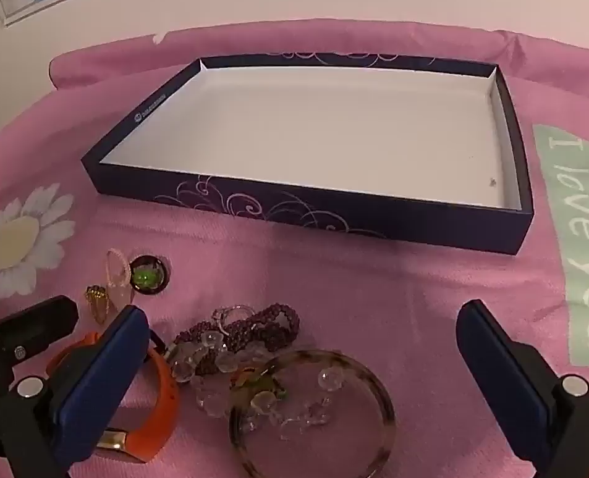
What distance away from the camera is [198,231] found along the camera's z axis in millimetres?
224

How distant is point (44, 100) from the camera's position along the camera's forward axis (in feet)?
1.503

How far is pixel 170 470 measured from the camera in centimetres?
13.0

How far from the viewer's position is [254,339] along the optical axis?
161 millimetres

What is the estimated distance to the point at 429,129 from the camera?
0.261 meters

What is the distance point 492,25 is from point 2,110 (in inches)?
41.90

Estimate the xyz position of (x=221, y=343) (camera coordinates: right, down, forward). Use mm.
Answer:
(-32, 46, 160)

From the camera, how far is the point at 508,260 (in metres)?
0.175

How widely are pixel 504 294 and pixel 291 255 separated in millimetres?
111

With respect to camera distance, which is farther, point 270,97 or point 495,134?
point 270,97

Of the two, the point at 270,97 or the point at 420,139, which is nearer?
the point at 420,139

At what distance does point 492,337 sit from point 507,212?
0.094 m

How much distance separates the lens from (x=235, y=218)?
22.7 centimetres

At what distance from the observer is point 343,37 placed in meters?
0.357

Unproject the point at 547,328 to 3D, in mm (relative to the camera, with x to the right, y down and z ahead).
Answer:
(117, 45, 145)

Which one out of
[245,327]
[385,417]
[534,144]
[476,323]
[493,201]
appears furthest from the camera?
[534,144]

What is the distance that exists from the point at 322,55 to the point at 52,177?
10.88 inches

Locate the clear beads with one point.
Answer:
[231,365]
